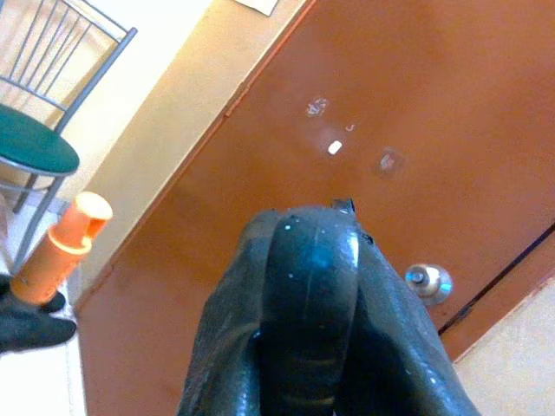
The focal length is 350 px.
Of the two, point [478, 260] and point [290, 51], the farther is point [290, 51].
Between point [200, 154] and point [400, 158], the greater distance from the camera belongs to point [200, 154].
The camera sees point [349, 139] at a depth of seven hundred sixteen millimetres.
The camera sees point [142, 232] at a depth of one thousand one hundred ten millimetres.
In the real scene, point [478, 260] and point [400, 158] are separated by two hundred fifteen millimetres, point to point.
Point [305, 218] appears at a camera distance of sixty-three millimetres.
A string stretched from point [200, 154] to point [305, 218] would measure one thousand thirteen millimetres.
